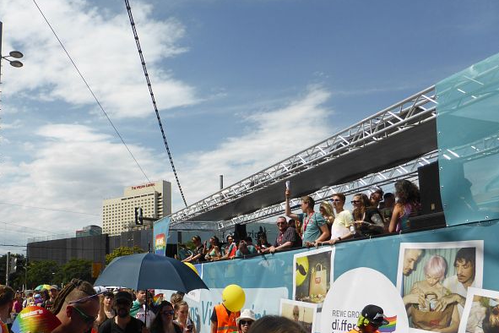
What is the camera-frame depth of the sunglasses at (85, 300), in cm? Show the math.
Edge pixels: (68, 303), (98, 295)
Real size parallel to the image plane: about 15.2 cm
Size in pixels = sqrt((98 - 68)^2 + (303 - 295)^2) = 31 px
Focal length: about 430 px
Depth = focal length * real size / size in pixels = 430 * 15.2 / 31 = 210.8 cm
